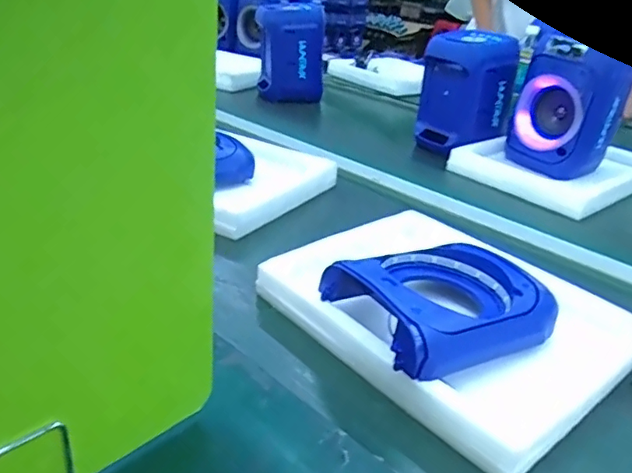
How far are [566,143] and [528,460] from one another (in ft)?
2.211

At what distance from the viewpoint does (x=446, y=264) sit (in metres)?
0.639

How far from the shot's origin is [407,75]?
160.9 cm

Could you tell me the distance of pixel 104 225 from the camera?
0.322 meters

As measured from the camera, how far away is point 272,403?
0.497 meters

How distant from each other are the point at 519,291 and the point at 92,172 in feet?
1.463

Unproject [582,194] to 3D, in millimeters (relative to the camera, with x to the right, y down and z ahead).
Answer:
(470, -75, 958)

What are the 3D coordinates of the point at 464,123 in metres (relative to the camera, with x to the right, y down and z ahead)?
(0.295, -0.225, 1.081)

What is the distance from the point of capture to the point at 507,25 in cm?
152.7

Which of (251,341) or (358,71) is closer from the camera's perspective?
(251,341)

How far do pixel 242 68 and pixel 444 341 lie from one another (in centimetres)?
105.3

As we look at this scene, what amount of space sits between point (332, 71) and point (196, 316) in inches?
50.14

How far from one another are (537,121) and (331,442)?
793mm

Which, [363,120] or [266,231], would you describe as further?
[363,120]

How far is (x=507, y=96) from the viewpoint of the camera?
1.069 m

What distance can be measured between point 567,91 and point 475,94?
162mm

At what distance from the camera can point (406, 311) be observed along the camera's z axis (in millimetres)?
506

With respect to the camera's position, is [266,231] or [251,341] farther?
[266,231]

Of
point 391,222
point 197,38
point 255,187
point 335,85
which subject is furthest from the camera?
point 335,85

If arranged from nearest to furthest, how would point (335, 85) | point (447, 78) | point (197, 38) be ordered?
point (197, 38), point (447, 78), point (335, 85)

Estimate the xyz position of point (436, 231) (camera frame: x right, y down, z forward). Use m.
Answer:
(0.177, -0.007, 0.802)

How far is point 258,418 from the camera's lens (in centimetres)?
47.7

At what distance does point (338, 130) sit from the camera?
134.8cm
